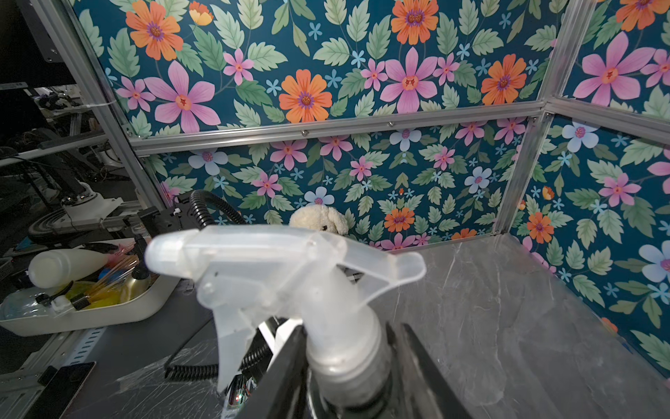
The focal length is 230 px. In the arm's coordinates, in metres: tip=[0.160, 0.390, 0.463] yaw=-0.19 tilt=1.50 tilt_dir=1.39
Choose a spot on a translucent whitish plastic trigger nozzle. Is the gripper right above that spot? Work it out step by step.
Translucent whitish plastic trigger nozzle: at (275, 261)
Going straight down, the gripper lands at: (347, 338)
Offset right in the image ≈ -0.023 m
Offset up in the image ≈ 0.002 m
Image right, in the arm's axes = (cos(yaw), sin(yaw)) = (cos(-0.19), sin(-0.19)) = (0.982, -0.189)
Image up, in the arm's axes = (-sin(yaw), cos(yaw)) = (0.189, 0.982)
Move = offset right · image right + offset up · image up = -0.023 · (0.982, -0.189) + 0.002 · (0.189, 0.982) = (-0.022, 0.006) m
Goal = tip + move = (0.160, 0.390) + (-0.022, 0.006) = (0.138, 0.396) m
Length of the move = √((-0.022)² + 0.006²) = 0.023 m
Lined up (within 0.02 m)? 0.023 ≥ 0.02, so no
